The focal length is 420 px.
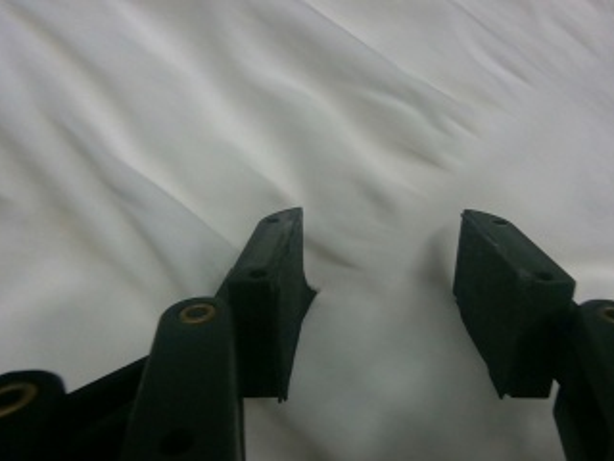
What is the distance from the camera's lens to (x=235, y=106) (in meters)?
0.191

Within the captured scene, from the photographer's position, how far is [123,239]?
0.156 m

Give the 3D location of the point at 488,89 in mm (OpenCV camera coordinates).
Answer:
(85, -66, 188)

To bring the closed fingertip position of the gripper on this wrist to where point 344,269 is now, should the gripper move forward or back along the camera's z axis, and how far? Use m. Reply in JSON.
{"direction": "forward", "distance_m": 0.038}

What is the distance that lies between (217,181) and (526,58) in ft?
0.528

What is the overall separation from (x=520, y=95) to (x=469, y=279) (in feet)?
0.420

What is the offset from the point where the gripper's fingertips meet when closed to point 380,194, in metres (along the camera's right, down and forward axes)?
(0.009, -0.016, 0.051)

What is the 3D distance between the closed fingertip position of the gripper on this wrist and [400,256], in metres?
0.042

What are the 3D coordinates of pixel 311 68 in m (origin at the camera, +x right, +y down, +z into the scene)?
(0.003, -0.077, 0.199)

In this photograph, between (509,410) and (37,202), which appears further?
(37,202)

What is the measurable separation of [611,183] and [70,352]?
0.673 feet

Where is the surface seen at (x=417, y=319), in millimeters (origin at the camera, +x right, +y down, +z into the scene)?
(35, 28, 130)

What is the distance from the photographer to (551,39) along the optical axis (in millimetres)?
204

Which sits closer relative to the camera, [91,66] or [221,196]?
[221,196]

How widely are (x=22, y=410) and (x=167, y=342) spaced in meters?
0.020

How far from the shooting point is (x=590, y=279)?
0.138 meters

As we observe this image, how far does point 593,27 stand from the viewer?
0.676ft

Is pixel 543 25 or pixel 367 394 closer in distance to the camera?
pixel 367 394

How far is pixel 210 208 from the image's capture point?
0.162 meters

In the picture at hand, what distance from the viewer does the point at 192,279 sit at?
0.146 meters

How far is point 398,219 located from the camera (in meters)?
0.156

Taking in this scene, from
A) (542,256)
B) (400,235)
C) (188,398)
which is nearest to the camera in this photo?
(188,398)

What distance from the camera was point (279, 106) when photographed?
0.617ft

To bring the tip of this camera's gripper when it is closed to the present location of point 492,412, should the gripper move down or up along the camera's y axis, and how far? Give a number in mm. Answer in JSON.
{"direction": "down", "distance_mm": 45}

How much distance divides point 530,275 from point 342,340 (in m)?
0.065

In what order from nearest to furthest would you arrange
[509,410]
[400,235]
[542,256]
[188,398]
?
[188,398]
[542,256]
[509,410]
[400,235]

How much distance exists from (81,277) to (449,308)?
12.3cm
